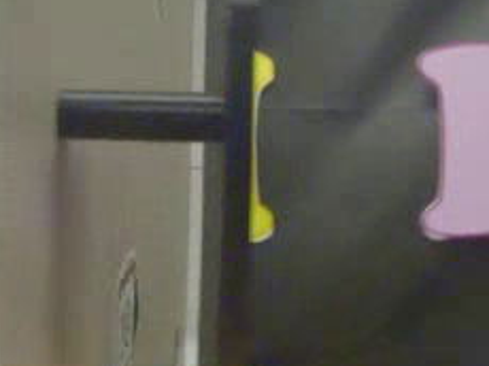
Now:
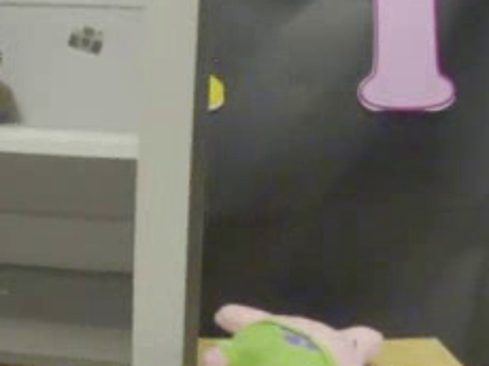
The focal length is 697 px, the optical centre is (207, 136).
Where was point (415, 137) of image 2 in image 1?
[483, 263]
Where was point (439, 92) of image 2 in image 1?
out of view
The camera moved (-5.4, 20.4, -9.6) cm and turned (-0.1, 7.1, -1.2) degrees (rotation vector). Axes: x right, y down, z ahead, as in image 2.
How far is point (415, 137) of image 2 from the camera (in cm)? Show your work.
Match in image 1: (483, 263)
Lens distortion: too large to triangulate
Estimated depth ≈ 104.8 cm
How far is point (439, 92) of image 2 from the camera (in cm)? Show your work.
Match in image 1: out of view, so can't triangulate
Estimated depth ≈ 104.2 cm
